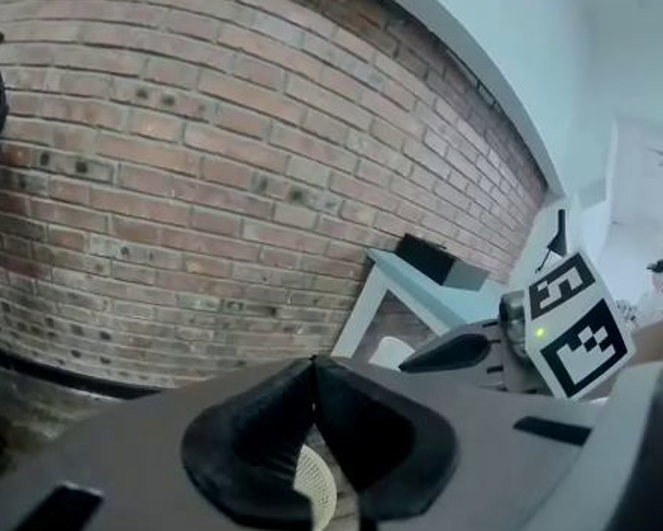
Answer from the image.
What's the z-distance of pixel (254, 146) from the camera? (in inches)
about 17.3 inches

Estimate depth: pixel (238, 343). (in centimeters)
about 65.9 centimeters

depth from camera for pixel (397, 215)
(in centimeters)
about 69.1 centimeters

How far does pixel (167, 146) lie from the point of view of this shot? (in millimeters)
about 363 millimeters

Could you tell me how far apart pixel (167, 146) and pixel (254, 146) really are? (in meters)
about 0.189 meters

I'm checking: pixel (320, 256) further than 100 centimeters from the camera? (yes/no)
no

